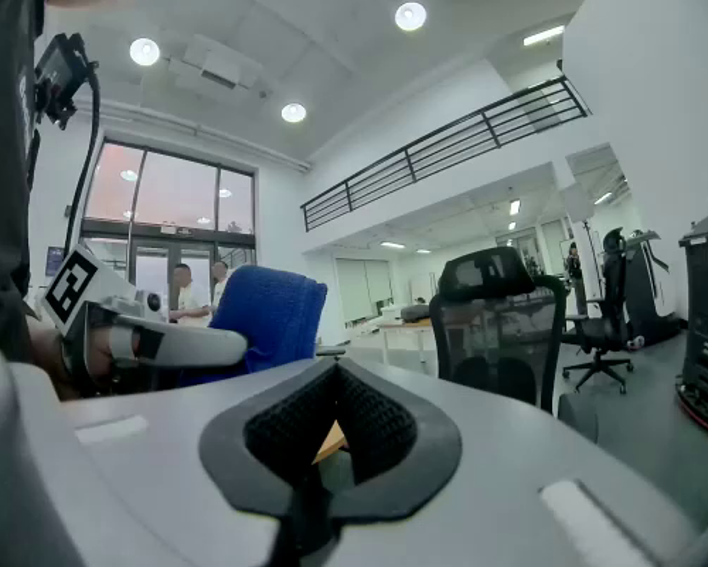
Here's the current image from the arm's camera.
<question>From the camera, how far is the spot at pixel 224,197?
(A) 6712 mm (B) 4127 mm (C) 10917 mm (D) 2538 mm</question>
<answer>B</answer>
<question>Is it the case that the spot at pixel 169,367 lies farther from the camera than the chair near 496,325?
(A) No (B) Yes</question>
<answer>A</answer>
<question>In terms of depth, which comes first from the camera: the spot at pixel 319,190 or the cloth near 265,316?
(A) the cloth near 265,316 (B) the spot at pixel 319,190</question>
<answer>A</answer>
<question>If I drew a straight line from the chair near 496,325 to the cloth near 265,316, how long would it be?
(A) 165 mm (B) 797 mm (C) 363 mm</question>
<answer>B</answer>
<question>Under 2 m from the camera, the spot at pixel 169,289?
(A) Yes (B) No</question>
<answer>B</answer>
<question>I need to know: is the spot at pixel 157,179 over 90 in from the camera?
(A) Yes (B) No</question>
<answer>A</answer>
